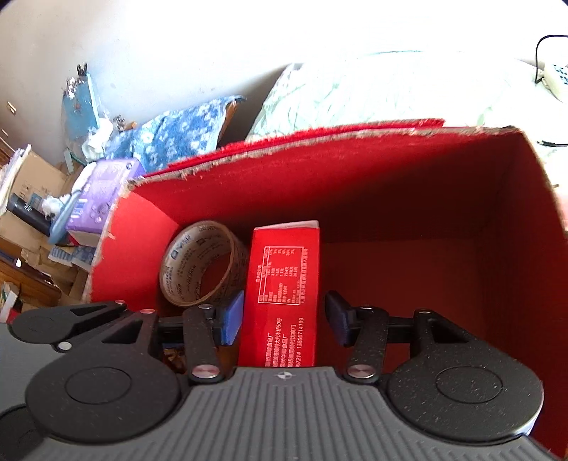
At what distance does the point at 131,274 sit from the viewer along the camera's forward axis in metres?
0.190

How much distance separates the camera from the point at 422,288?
0.629 ft

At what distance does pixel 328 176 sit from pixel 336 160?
15 mm

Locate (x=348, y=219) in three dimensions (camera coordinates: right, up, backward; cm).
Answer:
(4.8, 0.8, -19.9)

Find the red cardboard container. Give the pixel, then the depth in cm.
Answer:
(408,170), 14.2 cm

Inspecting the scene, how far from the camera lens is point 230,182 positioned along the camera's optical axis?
0.572 ft

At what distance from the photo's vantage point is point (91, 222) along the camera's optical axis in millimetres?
314

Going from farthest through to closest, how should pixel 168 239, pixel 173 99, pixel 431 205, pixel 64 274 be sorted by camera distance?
1. pixel 64 274
2. pixel 173 99
3. pixel 168 239
4. pixel 431 205

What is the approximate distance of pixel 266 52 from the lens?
442 millimetres

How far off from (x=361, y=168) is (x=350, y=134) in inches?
1.08

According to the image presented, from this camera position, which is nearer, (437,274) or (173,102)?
(437,274)

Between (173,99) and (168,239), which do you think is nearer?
(168,239)

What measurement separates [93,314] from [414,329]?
0.161 meters

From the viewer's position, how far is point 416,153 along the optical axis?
0.129 metres

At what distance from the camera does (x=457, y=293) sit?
0.584 ft

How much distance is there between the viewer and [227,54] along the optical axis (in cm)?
46.0

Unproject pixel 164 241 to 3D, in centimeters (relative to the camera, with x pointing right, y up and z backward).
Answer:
(-11.4, -1.1, -23.0)

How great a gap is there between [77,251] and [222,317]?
530 millimetres
